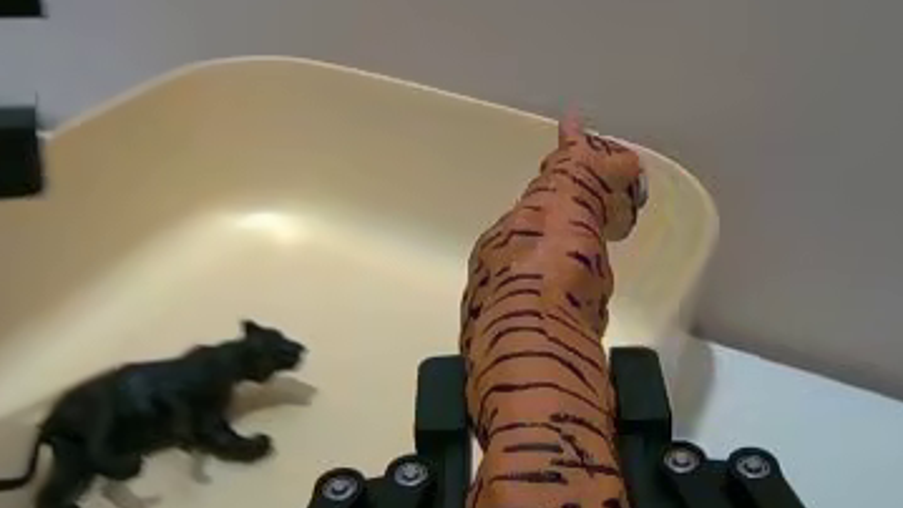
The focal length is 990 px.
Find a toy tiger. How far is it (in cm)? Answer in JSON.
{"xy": [549, 504], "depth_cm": 14.1}
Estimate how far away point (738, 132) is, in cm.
37.8
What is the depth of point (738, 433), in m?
0.37
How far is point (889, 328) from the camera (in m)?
0.40
